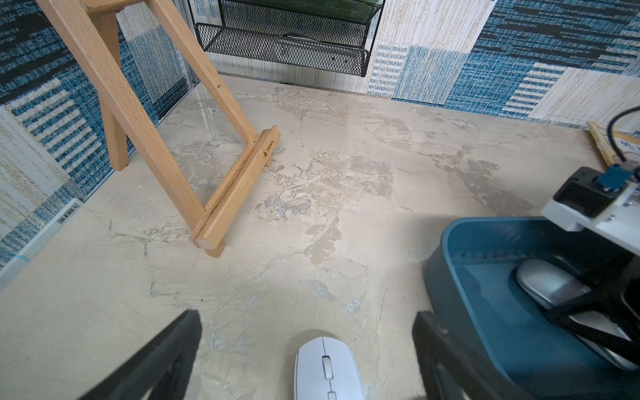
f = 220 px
Query: Which has the larger depth value, the desk at column 312, row 173 or the spot at column 282, row 104?
Result: the spot at column 282, row 104
Query: Along the viewing direction, how far away is the spot at column 367, row 223, in millimeters?
Result: ~306 mm
Query: Is the white mouse at column 327, row 367 less than 90 mm out from the lens?
Result: no
Query: From the camera, how far is the spot at column 147, row 41, in millimeters?
Result: ~428 mm
Query: What distance is the spot at column 500, row 12 from the camera at, in millimeters?
Result: ~422 mm
Query: distance camera the spot at column 344, row 188
[millimeters]
Result: ~342 mm
Query: closer to camera: the spot at column 532, row 254 or the spot at column 197, row 203?
Result: the spot at column 197, row 203
